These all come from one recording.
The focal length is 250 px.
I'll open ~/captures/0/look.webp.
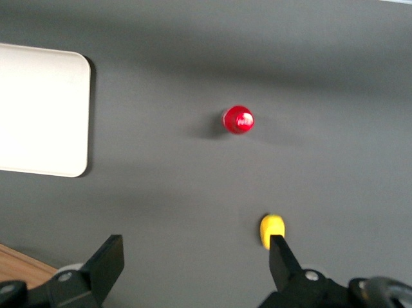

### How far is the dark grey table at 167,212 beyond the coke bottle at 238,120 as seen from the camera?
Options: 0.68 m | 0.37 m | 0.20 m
0.20 m

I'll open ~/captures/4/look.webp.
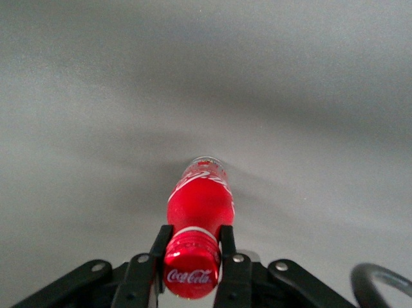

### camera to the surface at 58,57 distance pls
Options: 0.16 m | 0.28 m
0.28 m

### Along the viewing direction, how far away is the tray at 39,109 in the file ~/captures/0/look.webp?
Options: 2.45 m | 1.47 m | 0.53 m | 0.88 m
0.53 m

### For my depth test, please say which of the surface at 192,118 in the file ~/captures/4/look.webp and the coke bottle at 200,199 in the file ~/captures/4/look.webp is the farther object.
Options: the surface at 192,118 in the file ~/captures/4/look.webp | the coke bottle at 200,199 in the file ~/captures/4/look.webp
the surface at 192,118 in the file ~/captures/4/look.webp

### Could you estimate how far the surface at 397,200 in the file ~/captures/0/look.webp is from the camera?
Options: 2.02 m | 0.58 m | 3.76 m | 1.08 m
0.58 m

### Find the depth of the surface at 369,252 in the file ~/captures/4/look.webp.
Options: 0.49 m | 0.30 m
0.30 m

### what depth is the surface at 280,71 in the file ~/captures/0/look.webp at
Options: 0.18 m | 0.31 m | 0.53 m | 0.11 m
0.53 m

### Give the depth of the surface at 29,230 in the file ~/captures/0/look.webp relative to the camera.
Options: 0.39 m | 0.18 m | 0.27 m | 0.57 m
0.57 m

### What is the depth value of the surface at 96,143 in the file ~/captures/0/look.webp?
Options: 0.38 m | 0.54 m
0.54 m

